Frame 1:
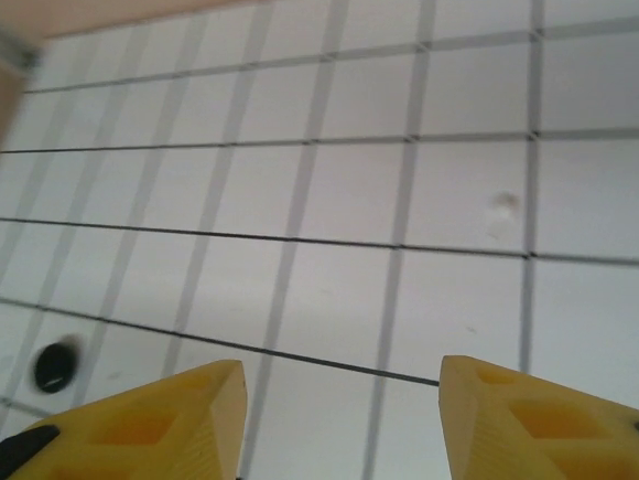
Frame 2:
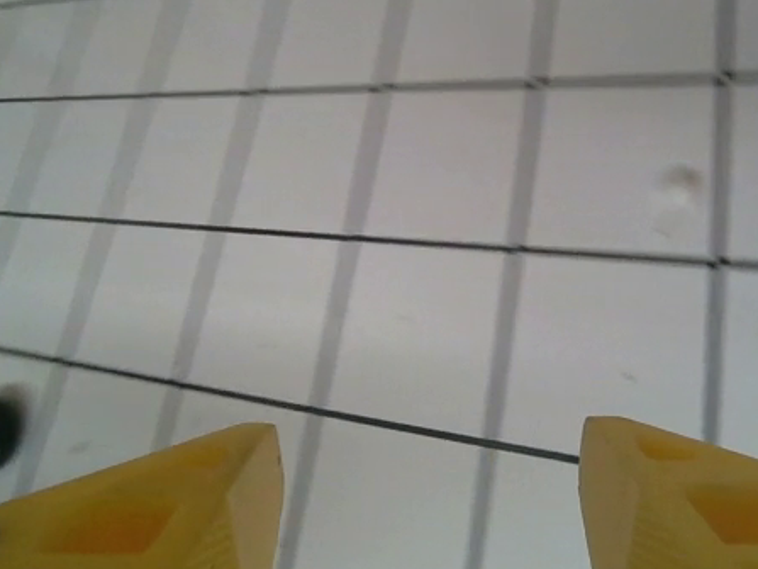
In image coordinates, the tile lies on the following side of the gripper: right.
